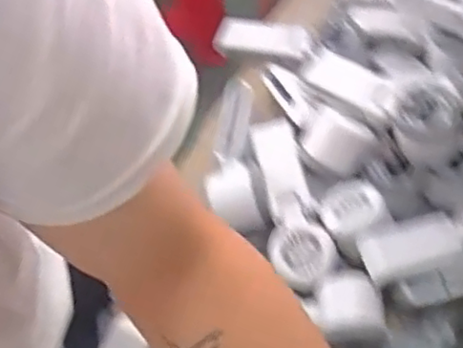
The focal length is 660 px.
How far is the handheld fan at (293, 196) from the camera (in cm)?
62.1
